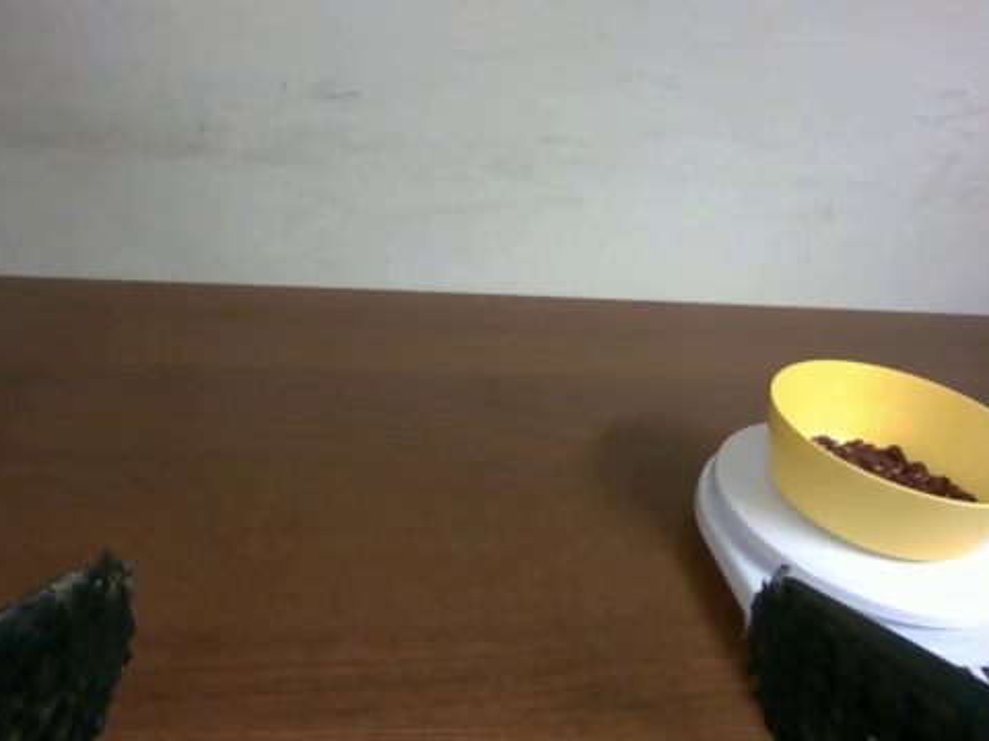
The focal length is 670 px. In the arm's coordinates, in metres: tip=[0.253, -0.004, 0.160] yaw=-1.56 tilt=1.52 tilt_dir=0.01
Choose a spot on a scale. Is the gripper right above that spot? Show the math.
Scale: at (971, 606)
Where the gripper would land: below the image
Gap right in the image ~ 0.233 m
Gap up in the image ~ 0.135 m
Image right, in the arm's axes = (cos(yaw), sin(yaw)) = (cos(-1.56), sin(-1.56)) = (0.011, -1.000)
Image up, in the arm's axes = (-sin(yaw), cos(yaw)) = (1.000, 0.011)
Move = gap right * image right + gap up * image up = 0.233 * (0.011, -1.000) + 0.135 * (1.000, 0.011) = (0.138, -0.232) m
New position = tip + move = (0.253, -0.004) + (0.138, -0.232) = (0.391, -0.236) m
Length of the move = sqrt(0.138**2 + (-0.232)**2) = 0.270 m
Lined up (within 0.02 m)? 0.270 >= 0.02, so no
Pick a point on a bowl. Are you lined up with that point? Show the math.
Bowl: at (847, 400)
Where the gripper would land: below the image
Gap right in the image ~ 0.225 m
Gap up in the image ~ 0.249 m
Image right, in the arm's axes = (cos(yaw), sin(yaw)) = (cos(-1.56), sin(-1.56)) = (0.011, -1.000)
Image up, in the arm's axes = (-sin(yaw), cos(yaw)) = (1.000, 0.011)
Move = gap right * image right + gap up * image up = 0.225 * (0.011, -1.000) + 0.249 * (1.000, 0.011) = (0.251, -0.222) m
New position = tip + move = (0.253, -0.004) + (0.251, -0.222) = (0.504, -0.226) m
Length of the move = sqrt(0.251**2 + (-0.222)**2) = 0.335 m
Lined up (within 0.02 m)? 0.335 >= 0.02, so no
